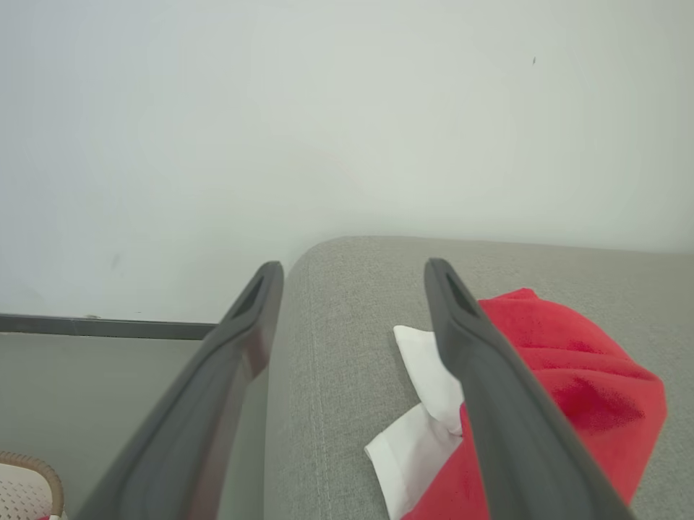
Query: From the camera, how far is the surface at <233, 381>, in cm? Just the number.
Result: 7.3
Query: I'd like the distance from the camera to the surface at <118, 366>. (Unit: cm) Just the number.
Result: 63.3
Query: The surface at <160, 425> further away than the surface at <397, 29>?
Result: No.
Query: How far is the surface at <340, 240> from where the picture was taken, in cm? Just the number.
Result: 48.7
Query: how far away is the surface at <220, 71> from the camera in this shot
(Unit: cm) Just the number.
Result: 42.8
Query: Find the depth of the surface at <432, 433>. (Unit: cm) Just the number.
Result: 24.0
